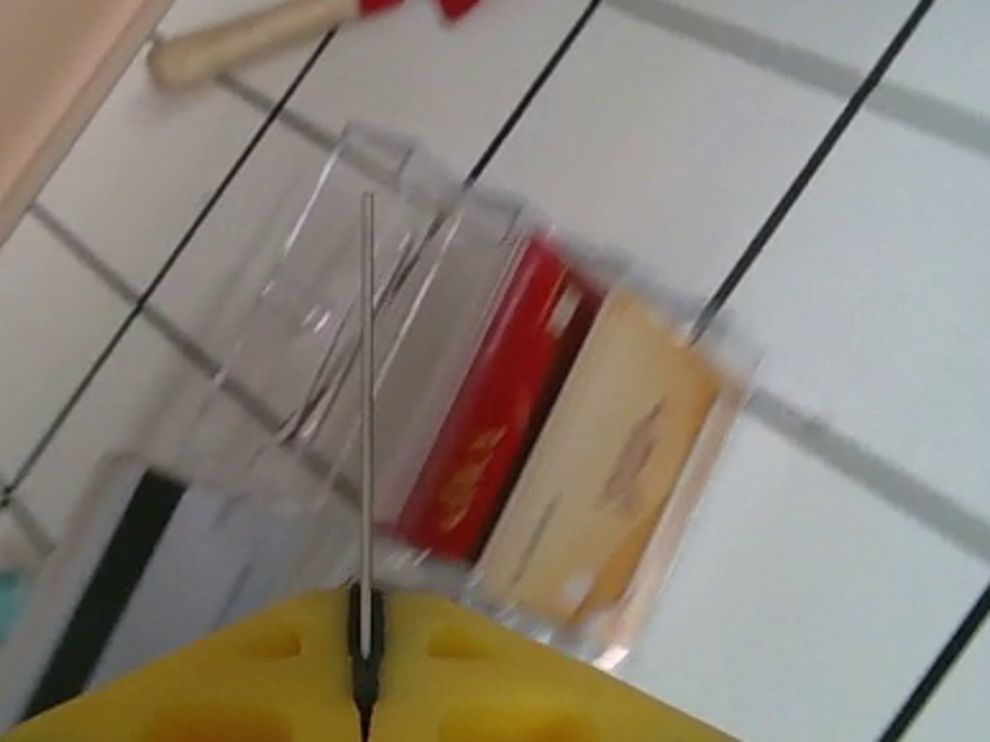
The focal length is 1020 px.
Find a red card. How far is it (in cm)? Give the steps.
Pixel: (507, 400)
Endpoints: (434, 551), (568, 263)
Size in pixels = sqrt((568 - 434)^2 + (551 - 263)^2) = 318 px
Actual size: about 8.4 cm
Distance from the camera = focal length * actual size / size in pixels = 1020 * 8.4 / 318 = 26.9 cm
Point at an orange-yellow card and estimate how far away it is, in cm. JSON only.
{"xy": [615, 456], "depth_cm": 27.3}
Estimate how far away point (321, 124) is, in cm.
41.2
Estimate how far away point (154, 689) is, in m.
0.07
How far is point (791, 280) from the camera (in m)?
0.30
